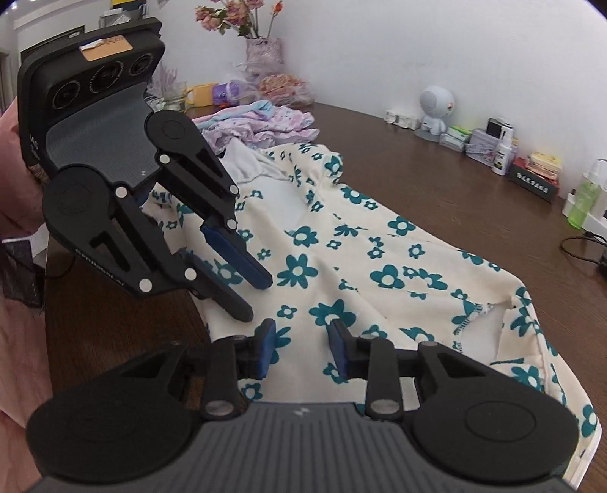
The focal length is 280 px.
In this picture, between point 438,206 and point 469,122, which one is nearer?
point 438,206

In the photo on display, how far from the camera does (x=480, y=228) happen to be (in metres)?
0.290

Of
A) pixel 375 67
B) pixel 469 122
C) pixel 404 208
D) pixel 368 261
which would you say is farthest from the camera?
pixel 375 67

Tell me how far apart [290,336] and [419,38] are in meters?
0.731

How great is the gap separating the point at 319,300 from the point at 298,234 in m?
0.090

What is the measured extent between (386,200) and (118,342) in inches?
12.38

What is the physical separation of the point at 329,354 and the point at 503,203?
37.5cm

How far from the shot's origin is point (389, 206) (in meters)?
0.317

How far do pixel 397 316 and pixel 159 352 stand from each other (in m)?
0.156

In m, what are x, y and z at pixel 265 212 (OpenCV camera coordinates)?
(-0.035, -0.040, 0.253)

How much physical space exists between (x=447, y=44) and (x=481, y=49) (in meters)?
0.087

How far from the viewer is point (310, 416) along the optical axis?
0.054m

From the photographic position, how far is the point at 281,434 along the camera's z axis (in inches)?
1.86

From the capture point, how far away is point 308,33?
72.8cm

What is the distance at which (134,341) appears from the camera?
0.567ft

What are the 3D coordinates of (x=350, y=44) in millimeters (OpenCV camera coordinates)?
(137, -621, 648)

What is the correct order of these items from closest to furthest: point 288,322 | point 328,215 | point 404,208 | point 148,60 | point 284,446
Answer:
point 284,446 < point 148,60 < point 288,322 < point 328,215 < point 404,208

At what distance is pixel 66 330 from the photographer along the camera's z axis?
17.1 centimetres

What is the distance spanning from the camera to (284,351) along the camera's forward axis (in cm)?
16.3

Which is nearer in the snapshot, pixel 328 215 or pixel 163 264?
pixel 163 264

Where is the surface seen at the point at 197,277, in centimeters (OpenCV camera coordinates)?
(-6.5, 1.2, 16.4)

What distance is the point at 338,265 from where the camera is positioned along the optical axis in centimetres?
23.4

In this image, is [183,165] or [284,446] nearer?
[284,446]
